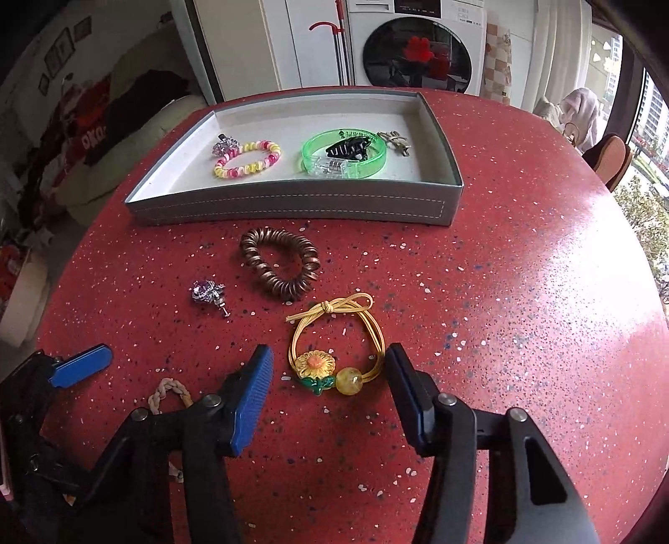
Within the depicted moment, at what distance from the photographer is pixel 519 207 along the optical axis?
0.559 feet

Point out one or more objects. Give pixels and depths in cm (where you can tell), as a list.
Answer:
- pink-and-yellow coil tie (247,159)
- table (523,293): 13.3 cm
- yellow flower hair tie (335,356)
- green bangle (343,155)

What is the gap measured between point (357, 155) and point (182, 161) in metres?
0.216

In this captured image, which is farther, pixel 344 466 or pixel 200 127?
pixel 200 127

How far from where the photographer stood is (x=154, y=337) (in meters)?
0.148

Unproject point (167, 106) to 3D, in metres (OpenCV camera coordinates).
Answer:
(-0.671, -0.750, 0.724)

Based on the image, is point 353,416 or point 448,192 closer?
point 353,416

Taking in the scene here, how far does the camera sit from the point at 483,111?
0.282 meters

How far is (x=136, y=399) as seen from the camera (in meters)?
0.125

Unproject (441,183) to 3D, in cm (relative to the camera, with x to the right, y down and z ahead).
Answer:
(8.8, -8.0, 17.5)

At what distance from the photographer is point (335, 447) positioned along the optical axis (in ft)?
0.348

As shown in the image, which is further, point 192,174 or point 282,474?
point 192,174

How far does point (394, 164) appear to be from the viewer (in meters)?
0.202

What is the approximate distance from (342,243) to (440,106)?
12.21 inches

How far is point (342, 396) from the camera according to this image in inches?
4.69

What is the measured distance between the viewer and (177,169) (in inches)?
9.83

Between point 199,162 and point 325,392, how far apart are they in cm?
29.0

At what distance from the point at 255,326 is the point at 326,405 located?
0.061 metres
